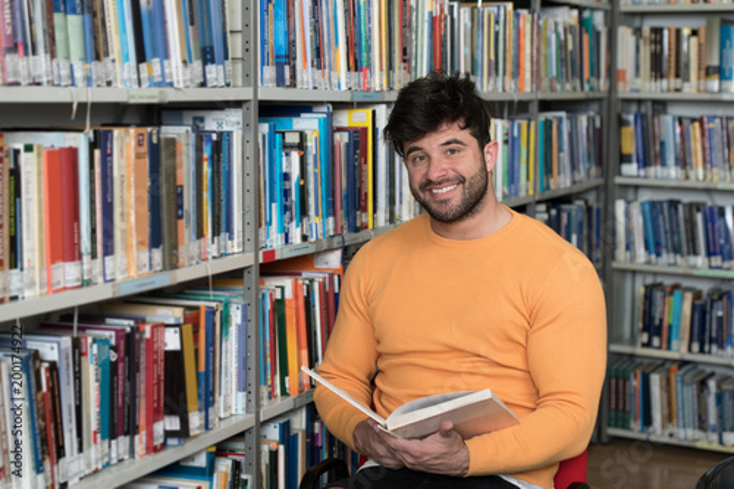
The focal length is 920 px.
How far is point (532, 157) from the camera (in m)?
3.749
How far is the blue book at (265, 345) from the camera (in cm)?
233.0
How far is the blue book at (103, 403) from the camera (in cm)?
182.1
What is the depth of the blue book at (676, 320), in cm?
428.1
